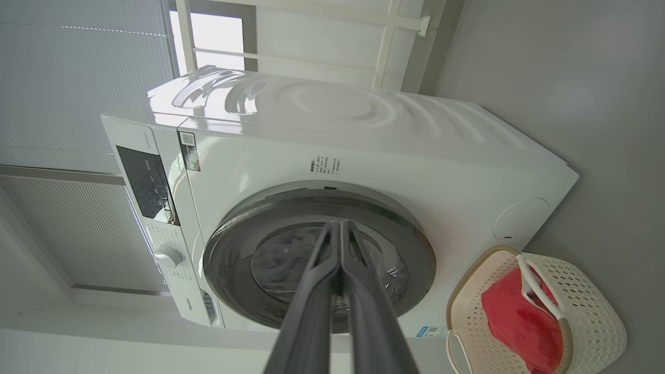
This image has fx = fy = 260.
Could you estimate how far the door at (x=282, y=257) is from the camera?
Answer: Roughly 54.0 cm.
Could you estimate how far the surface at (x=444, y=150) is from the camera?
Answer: Roughly 41.5 cm.
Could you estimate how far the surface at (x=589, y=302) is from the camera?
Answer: Roughly 33.1 cm.
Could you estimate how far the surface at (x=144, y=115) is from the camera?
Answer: Roughly 40.6 cm.
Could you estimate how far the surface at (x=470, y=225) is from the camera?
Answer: Roughly 47.2 cm.
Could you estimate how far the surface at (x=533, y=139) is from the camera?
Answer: Roughly 55.5 cm.
